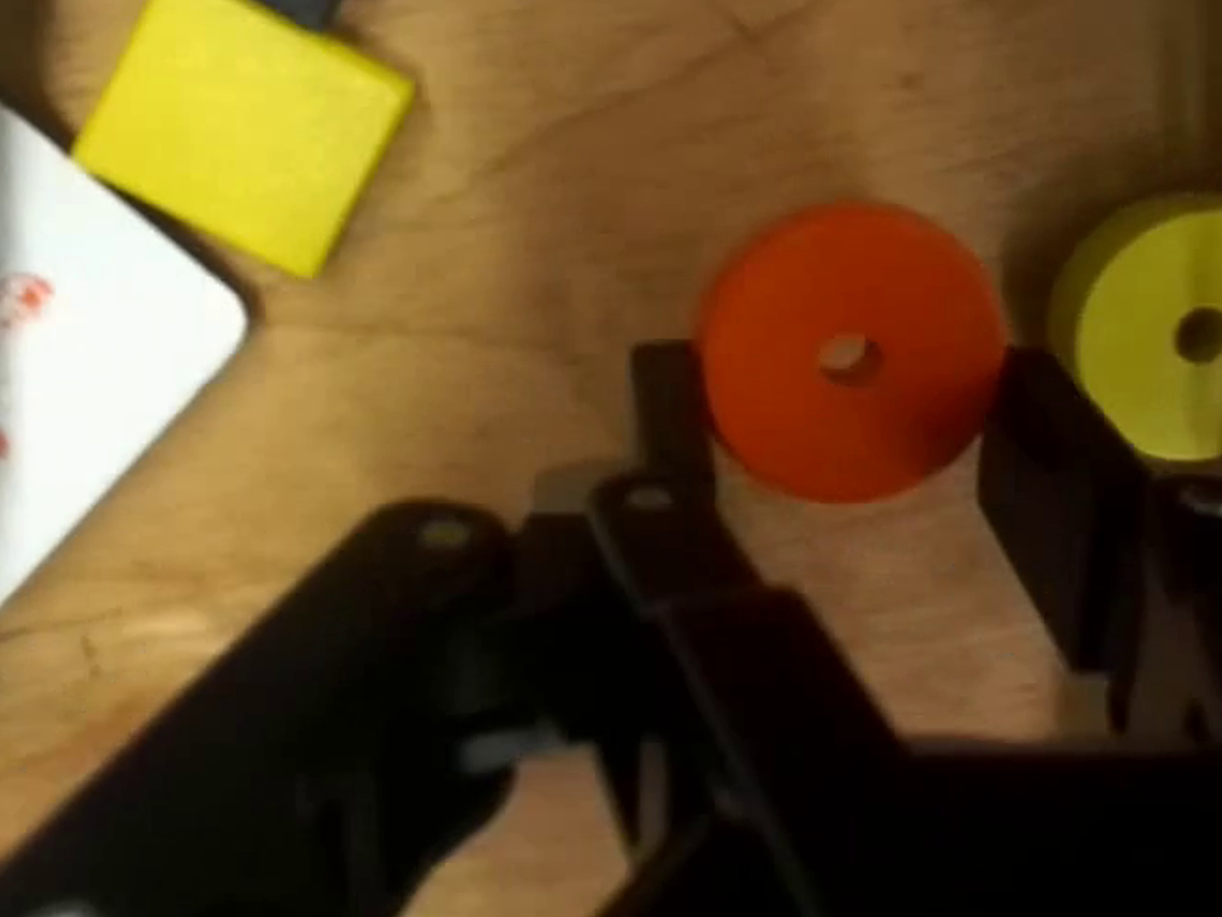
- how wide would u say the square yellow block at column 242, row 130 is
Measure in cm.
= 3.1
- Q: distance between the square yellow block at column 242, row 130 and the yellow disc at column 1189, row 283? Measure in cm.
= 12.2
